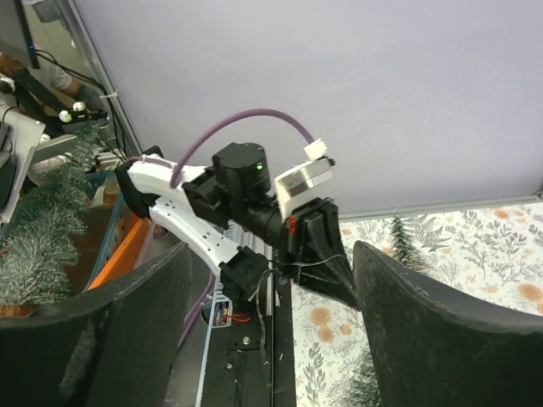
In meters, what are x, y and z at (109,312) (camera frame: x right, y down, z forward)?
(-0.037, 0.025, 0.076)

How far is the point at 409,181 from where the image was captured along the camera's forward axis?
87.4cm

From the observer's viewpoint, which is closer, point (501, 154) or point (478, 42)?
point (478, 42)

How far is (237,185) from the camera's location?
40.5 cm

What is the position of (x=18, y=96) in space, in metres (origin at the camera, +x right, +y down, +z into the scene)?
(-0.877, -0.370, 1.166)

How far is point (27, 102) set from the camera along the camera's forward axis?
118.6 cm

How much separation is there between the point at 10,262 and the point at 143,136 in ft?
1.234

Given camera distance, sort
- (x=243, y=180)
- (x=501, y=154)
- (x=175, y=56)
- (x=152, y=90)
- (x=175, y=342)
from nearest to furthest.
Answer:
(x=175, y=342) → (x=243, y=180) → (x=175, y=56) → (x=152, y=90) → (x=501, y=154)

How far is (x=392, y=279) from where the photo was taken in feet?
0.325

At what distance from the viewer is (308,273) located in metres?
0.398

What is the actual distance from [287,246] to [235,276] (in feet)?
0.763

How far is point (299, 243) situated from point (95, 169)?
1.867ft

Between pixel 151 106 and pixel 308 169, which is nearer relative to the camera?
pixel 308 169

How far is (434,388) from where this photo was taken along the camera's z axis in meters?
0.074

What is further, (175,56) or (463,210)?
(463,210)

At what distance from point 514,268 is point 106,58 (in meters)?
0.944

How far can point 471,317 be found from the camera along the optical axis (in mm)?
67

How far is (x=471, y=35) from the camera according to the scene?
650 millimetres

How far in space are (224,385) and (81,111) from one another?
1.079m

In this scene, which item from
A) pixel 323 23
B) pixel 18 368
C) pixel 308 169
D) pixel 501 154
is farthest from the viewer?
pixel 501 154

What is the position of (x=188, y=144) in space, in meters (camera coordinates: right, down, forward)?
(-0.202, -0.142, 0.820)

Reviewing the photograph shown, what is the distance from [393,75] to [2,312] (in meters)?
0.834

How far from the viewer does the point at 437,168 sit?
2.773 ft
